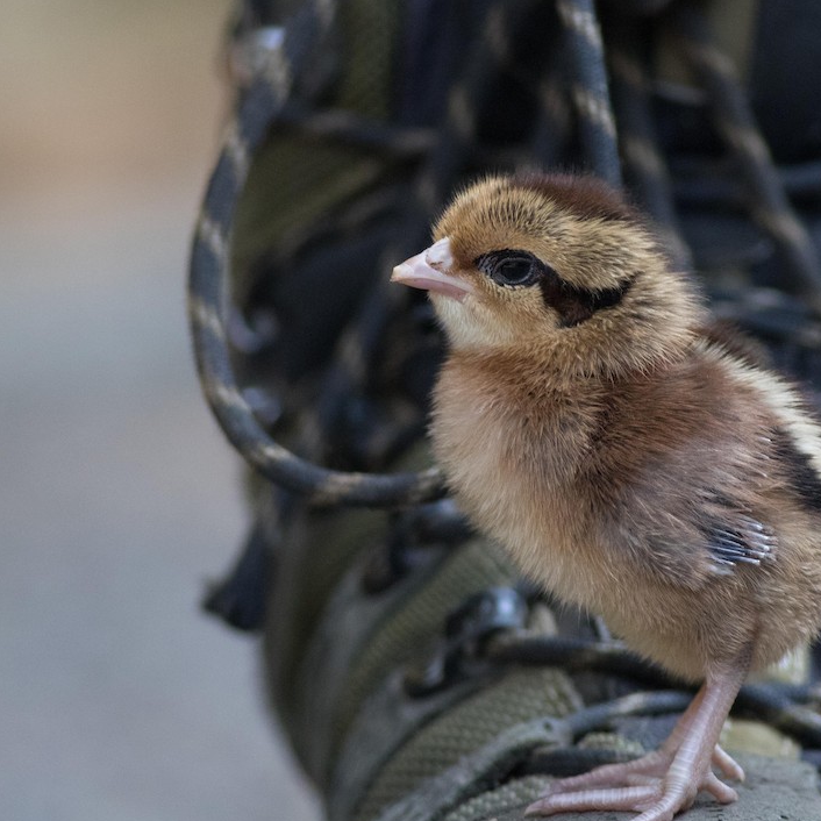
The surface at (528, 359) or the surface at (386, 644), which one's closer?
The surface at (528, 359)
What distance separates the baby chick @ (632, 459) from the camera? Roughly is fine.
About 0.26 meters
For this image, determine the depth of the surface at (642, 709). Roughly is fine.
About 0.29 meters
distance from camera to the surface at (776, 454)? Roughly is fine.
About 0.26 meters
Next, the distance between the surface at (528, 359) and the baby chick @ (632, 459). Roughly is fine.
About 0.02 meters
